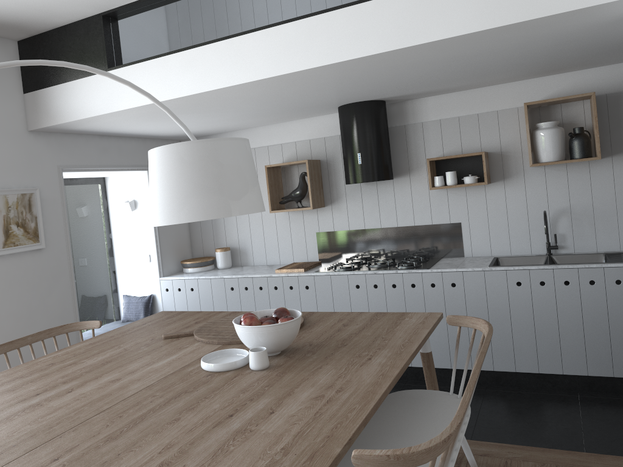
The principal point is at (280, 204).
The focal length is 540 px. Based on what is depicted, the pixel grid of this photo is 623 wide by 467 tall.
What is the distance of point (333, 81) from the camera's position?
352cm

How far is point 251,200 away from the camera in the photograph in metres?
1.99

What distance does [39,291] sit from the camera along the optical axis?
4.13m

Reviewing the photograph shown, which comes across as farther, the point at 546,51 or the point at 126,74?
the point at 126,74

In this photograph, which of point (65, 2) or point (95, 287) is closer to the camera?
point (65, 2)

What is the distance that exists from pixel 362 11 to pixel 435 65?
0.73 meters

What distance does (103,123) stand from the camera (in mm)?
4172

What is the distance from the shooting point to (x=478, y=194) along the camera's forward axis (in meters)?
4.50

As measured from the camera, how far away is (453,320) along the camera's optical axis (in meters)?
2.50

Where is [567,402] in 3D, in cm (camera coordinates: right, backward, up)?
(193, -360, -133)

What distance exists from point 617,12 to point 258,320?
2.24 m

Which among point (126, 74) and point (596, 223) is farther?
point (596, 223)

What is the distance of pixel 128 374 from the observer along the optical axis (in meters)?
2.34

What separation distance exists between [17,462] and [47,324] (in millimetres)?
2771

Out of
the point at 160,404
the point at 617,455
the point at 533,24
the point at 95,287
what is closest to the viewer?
the point at 160,404

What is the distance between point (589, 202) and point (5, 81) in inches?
178

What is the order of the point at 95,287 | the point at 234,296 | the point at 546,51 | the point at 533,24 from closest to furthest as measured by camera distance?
the point at 533,24
the point at 546,51
the point at 234,296
the point at 95,287

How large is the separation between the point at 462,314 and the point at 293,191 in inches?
73.4

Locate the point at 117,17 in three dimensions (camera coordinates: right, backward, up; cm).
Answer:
(-115, -378, 131)

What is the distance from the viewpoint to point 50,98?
4.02m

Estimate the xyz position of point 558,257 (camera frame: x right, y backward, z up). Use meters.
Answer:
(2.15, -4.16, -0.41)

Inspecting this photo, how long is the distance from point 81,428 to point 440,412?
144 centimetres

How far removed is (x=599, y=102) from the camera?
4062 mm
